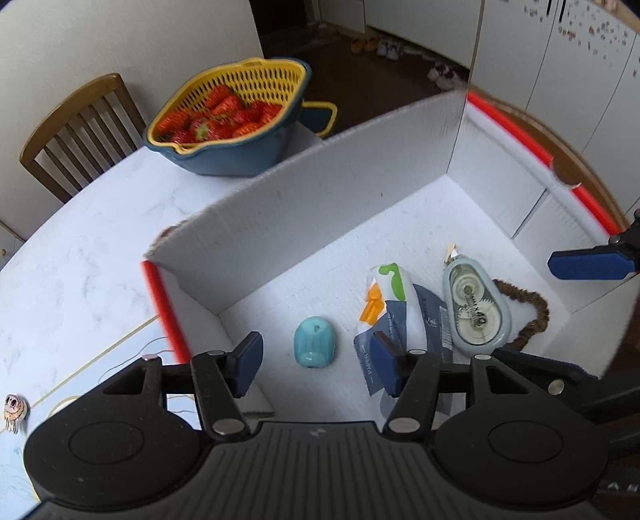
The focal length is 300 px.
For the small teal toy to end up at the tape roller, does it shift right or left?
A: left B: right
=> B
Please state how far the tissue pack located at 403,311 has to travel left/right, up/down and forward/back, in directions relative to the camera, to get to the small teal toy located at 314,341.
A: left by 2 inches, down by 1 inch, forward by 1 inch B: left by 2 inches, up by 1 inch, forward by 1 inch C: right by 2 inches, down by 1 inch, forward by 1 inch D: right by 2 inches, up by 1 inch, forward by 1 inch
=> A
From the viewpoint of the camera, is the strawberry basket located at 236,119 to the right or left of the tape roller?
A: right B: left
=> B
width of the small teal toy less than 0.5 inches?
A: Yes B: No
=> B
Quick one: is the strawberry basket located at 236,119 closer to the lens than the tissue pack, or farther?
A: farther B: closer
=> A
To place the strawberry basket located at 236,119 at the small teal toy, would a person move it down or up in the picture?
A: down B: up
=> A
